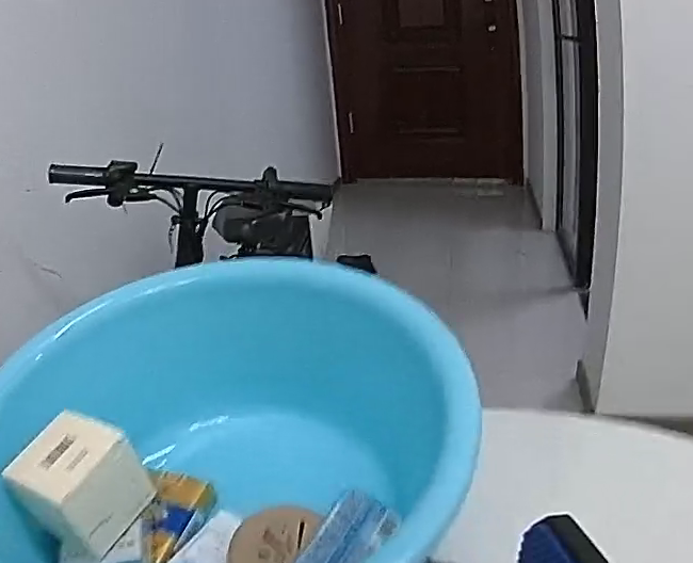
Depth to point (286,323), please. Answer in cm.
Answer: 46.7 centimetres
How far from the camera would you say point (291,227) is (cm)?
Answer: 172.8 centimetres
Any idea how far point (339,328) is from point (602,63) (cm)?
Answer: 142.5 centimetres
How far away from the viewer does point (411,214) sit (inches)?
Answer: 146.9 inches
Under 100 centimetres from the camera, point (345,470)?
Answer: Yes
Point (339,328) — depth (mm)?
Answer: 444 millimetres
